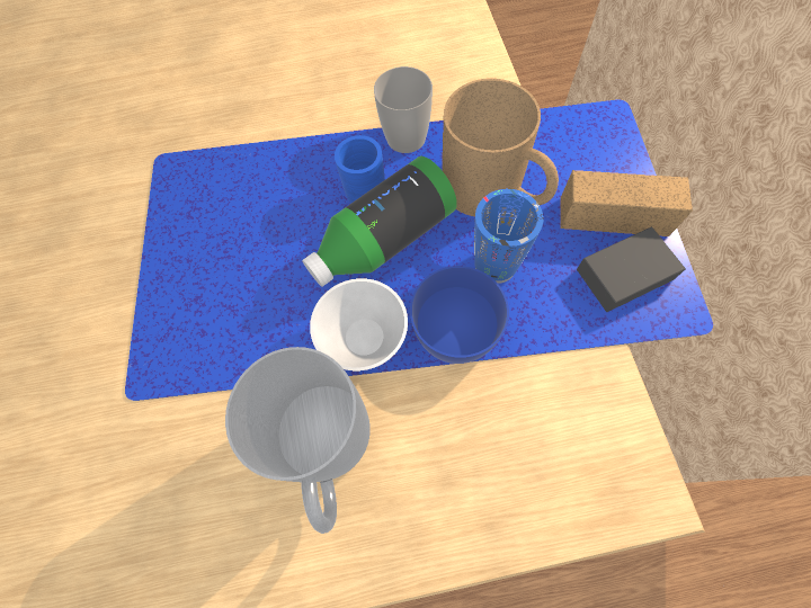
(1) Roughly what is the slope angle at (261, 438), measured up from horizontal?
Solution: Roughly 88 deg
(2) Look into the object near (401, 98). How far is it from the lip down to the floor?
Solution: Roughly 0.060 metres
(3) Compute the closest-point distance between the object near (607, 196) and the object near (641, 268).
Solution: Roughly 0.005 metres
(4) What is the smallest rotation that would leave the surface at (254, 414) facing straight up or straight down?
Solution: Roughly 89 deg
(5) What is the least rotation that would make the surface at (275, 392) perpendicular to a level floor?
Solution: Roughly 2 deg
